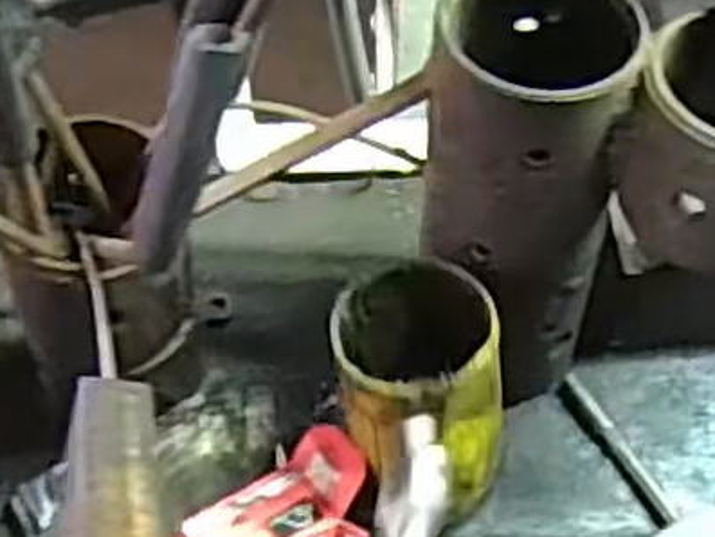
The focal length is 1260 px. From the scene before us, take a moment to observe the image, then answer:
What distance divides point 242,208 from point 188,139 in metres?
0.345

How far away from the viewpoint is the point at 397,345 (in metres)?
0.622

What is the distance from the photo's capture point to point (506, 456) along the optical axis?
2.143ft

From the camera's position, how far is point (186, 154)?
0.391 metres

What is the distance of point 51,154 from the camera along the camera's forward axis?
55.1cm

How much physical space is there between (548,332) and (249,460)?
0.539 feet

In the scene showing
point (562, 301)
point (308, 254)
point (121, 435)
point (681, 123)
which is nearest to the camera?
point (121, 435)

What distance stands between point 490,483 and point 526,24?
23.0 cm

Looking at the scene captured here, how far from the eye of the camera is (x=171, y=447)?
2.076 ft

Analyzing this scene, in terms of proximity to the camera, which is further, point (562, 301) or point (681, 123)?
point (562, 301)

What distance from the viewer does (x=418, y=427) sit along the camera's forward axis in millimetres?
528

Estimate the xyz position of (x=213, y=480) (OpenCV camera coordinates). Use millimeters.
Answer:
(-71, 105, 641)

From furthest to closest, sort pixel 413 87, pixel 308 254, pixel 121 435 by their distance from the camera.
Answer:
pixel 308 254
pixel 413 87
pixel 121 435

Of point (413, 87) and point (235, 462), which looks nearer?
point (413, 87)

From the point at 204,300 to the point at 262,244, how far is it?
4.5 centimetres

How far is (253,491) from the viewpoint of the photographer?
0.612 m

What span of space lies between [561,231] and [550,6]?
10.1 cm

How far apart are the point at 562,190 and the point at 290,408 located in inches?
8.05

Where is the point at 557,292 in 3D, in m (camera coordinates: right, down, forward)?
(0.094, 0.012, 0.586)

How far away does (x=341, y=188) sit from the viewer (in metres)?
0.753

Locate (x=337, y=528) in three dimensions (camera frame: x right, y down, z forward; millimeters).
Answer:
(-9, 122, 601)

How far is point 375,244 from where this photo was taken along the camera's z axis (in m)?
0.728

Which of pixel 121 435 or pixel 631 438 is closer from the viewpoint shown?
pixel 121 435
